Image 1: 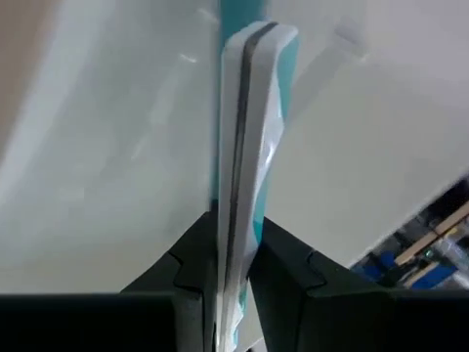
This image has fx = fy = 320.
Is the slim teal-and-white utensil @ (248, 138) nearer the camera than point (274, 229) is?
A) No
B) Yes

B) Yes

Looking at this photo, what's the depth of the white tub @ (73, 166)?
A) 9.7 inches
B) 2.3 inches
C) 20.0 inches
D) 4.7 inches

D) 4.7 inches

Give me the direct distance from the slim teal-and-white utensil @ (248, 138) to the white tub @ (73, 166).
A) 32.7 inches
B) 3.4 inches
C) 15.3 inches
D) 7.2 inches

B) 3.4 inches

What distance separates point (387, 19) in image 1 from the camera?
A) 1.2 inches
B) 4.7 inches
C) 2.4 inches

B) 4.7 inches

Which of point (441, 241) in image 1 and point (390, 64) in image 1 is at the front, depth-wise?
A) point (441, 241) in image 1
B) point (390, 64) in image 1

B) point (390, 64) in image 1

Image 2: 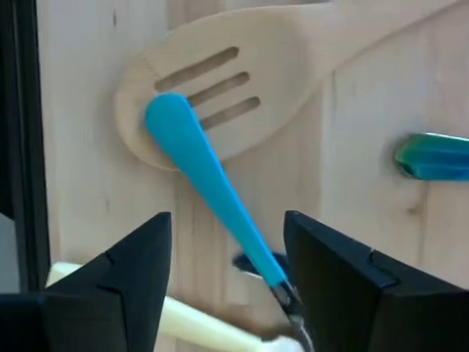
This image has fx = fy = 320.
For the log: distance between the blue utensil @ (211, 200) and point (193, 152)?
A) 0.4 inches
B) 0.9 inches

B) 0.9 inches

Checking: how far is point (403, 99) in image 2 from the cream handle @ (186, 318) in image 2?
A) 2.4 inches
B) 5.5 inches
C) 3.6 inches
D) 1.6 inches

B) 5.5 inches

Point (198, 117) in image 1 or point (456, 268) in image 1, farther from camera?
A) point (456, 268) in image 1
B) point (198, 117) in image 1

A) point (456, 268) in image 1

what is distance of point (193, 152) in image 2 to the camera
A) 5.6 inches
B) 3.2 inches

A) 5.6 inches

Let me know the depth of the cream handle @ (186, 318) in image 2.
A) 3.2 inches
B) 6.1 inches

B) 6.1 inches

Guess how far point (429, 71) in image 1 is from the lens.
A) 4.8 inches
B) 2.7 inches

A) 4.8 inches

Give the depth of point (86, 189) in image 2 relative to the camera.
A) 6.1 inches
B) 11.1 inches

A) 6.1 inches

